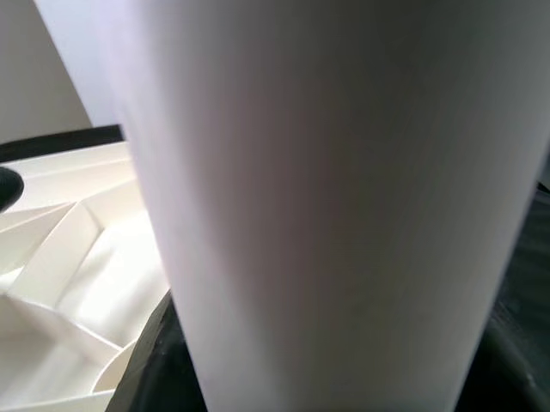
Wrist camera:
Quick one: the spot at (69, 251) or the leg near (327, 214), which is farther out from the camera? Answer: spot at (69, 251)
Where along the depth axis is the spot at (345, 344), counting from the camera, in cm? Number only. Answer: 5.8
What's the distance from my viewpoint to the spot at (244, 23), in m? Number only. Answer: 0.038
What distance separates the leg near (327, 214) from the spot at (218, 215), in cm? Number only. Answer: 1.5
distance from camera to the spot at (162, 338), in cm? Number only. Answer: 6.3
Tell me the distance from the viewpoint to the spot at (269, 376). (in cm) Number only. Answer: 6.3
